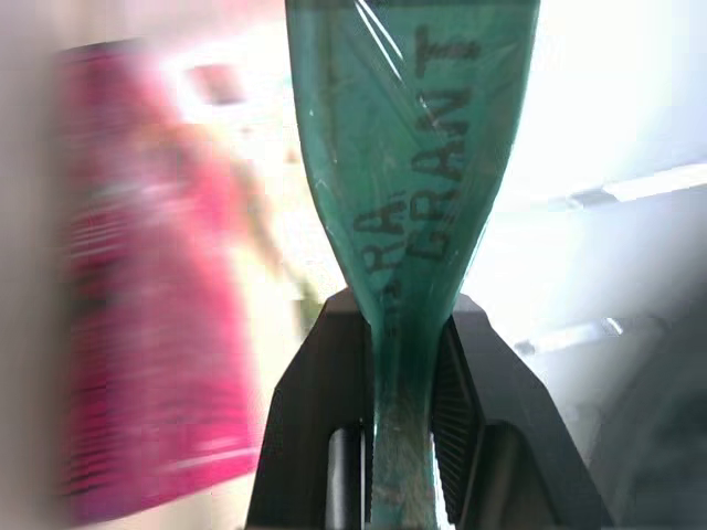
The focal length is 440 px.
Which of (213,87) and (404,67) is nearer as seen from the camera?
(404,67)

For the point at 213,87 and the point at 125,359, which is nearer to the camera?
the point at 125,359

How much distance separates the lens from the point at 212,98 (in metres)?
0.27

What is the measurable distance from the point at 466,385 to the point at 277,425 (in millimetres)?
28

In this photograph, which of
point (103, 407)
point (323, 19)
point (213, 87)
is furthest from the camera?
point (213, 87)

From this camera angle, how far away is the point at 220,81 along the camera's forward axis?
0.892 ft

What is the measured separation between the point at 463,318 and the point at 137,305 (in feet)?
0.51

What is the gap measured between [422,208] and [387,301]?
0.02 m

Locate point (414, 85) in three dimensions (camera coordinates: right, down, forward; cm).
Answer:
(0.9, -2.7, 6.3)

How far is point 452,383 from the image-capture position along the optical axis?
0.07 m

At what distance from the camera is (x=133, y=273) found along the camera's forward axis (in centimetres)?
18.7

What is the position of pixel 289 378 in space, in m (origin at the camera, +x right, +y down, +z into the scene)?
(-0.009, 0.016, 0.064)

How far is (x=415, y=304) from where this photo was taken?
0.07m

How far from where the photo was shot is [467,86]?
6.4cm

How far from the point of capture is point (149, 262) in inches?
7.69

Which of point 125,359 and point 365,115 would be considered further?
point 125,359

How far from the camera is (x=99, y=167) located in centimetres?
20.2

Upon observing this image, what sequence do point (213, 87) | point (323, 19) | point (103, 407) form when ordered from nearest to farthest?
point (323, 19), point (103, 407), point (213, 87)

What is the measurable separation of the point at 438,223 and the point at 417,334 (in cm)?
1.8

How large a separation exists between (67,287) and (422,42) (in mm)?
170

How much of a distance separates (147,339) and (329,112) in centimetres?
15.1

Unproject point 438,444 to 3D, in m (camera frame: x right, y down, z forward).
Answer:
(0.015, 0.031, 0.075)

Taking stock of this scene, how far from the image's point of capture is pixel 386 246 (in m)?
0.07
